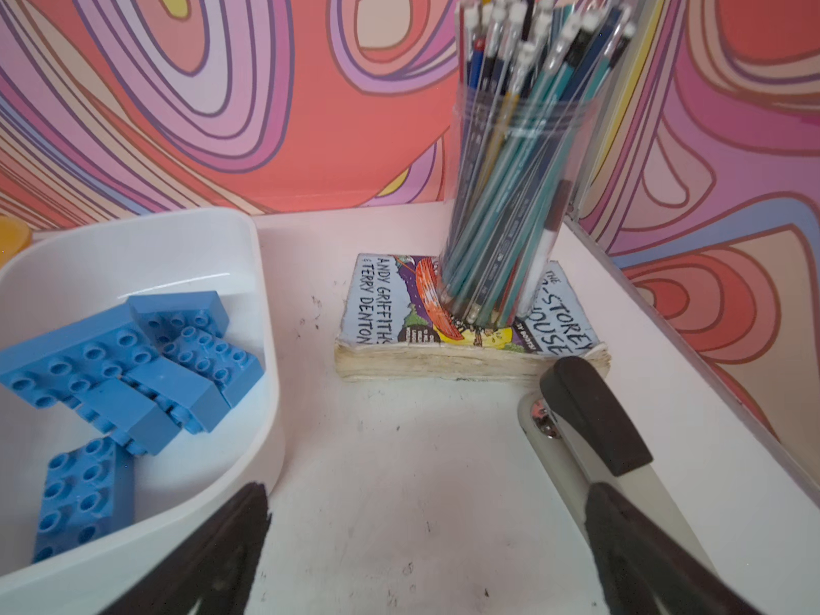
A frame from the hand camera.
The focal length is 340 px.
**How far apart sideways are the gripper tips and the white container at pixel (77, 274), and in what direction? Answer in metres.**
That's 0.269 m to the left.

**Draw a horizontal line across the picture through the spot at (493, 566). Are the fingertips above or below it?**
The fingertips appear above the spot at (493, 566) in the picture.

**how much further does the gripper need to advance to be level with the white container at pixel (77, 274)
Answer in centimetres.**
Around 19.6 cm forward.

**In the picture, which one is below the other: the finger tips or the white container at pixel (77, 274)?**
In the picture, the finger tips are below the white container at pixel (77, 274).

